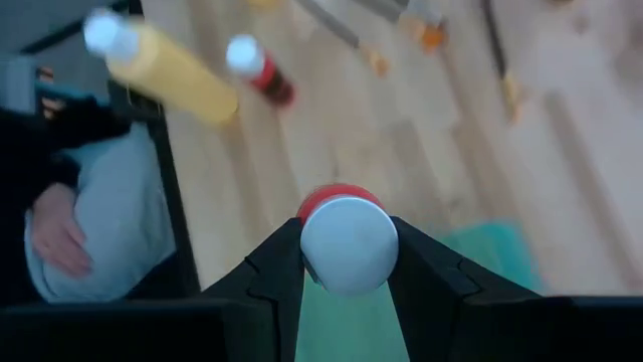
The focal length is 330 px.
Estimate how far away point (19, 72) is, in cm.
54.3
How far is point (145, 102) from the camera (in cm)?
37.0
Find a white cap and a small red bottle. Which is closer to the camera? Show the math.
White cap: at (111, 34), depth ~ 22.5 cm
Small red bottle: at (251, 63), depth ~ 27.2 cm
Compare the depths: 22.5 < 27.2
Closer: white cap
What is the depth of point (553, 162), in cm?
29.4
